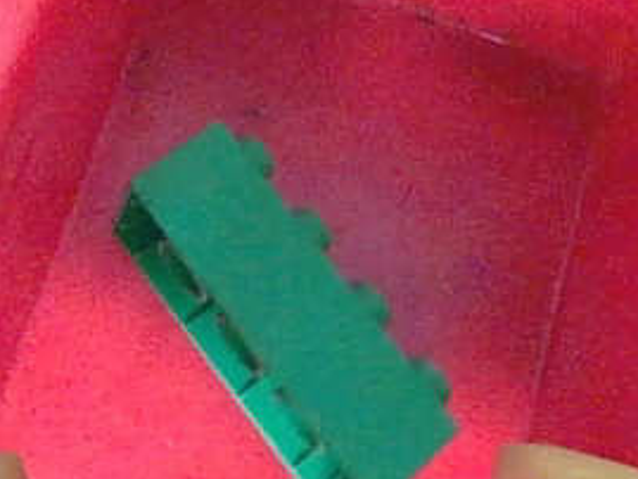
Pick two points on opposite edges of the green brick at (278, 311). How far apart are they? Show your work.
True size ~ 6.3 cm
Edge pixels: (159, 159), (409, 478)
Size in the image = sqrt((409 - 159)**2 + (478 - 159)**2) = 405 px
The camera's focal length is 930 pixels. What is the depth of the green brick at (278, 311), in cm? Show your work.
Depth = focal length * true size / size in the image = 930 * 6.3 / 405 = 14.5 cm
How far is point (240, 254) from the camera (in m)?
0.148
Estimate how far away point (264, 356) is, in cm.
14.4
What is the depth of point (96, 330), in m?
0.173
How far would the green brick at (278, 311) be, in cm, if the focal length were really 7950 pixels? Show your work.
Depth = focal length * true size / size in the image = 7950 * 6.3 / 405 = 123.7 cm
